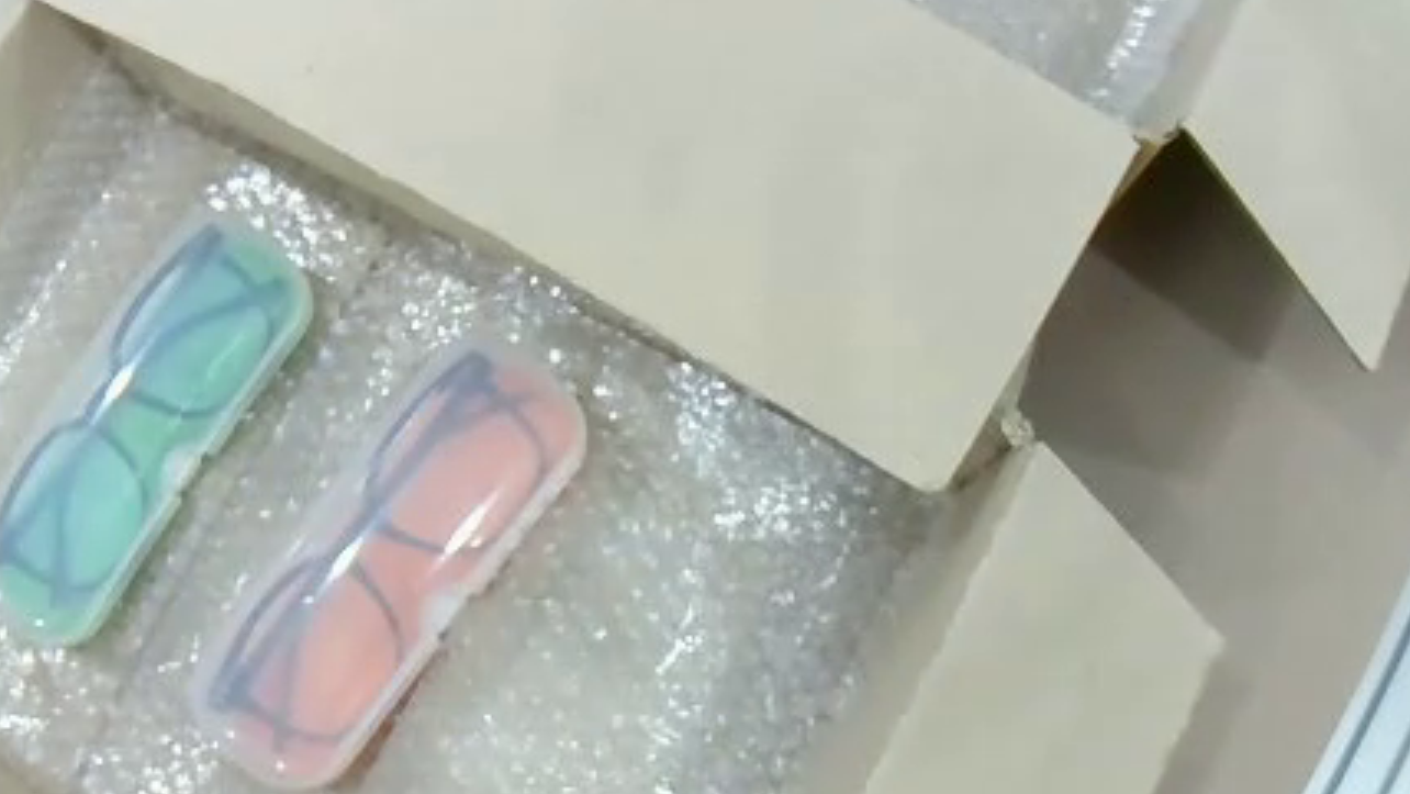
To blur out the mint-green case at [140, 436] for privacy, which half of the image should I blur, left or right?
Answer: left
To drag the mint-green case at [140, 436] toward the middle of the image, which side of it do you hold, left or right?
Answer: right
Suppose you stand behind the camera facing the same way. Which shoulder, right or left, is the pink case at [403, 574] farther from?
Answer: right
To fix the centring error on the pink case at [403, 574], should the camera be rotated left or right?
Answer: left
